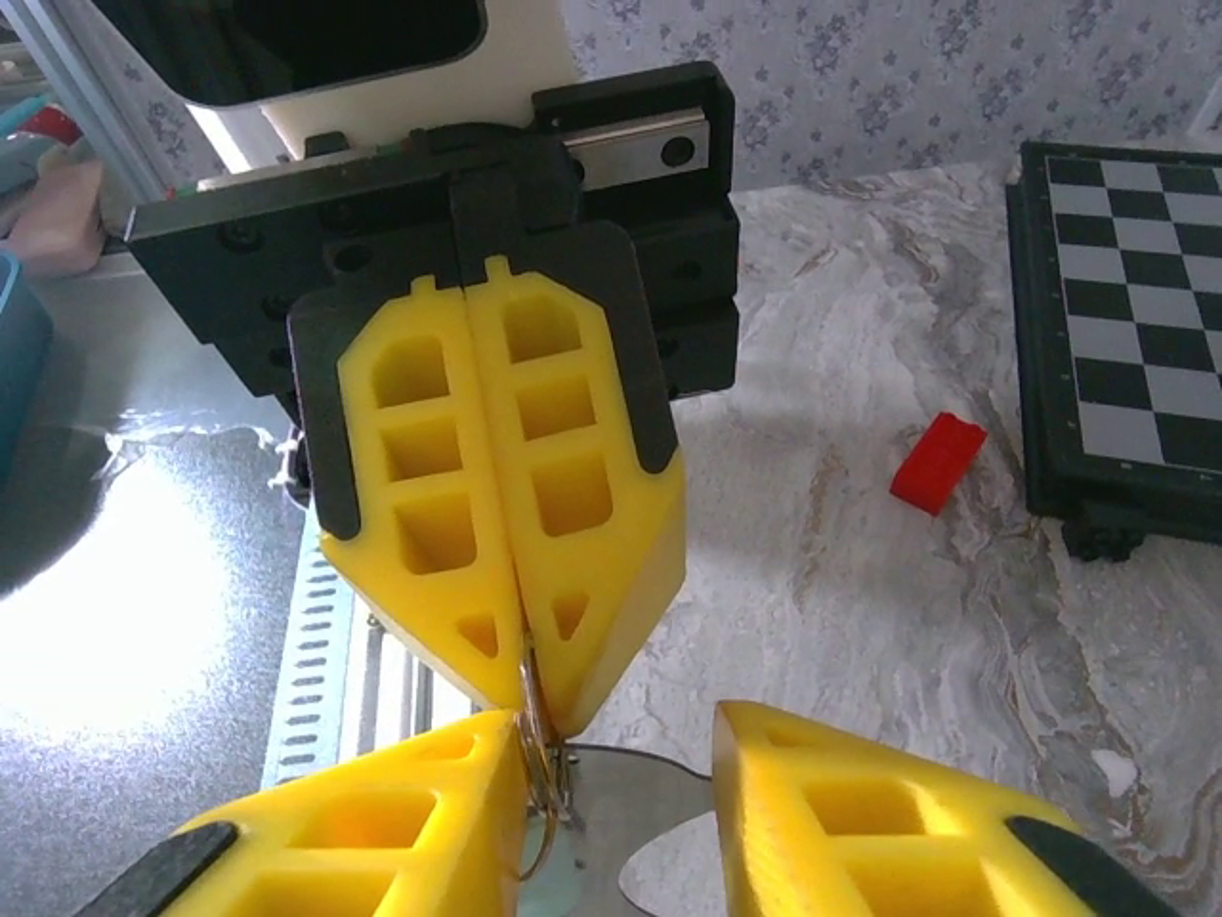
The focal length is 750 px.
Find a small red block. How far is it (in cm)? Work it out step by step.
Position in the image: (948, 447)
Opposite edges: (915, 447), (962, 477)
Size in the image = √((962 - 915)² + (477 - 447)²) = 56 px
Actual size ≈ 3.2 cm
Distance from the camera = focal length × actual size / size in the image = 750 × 3.2 / 56 = 42.9 cm
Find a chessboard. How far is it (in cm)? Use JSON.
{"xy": [1114, 228], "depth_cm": 54.3}
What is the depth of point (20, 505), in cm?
51.2
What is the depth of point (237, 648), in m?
0.433
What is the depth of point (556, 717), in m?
0.096
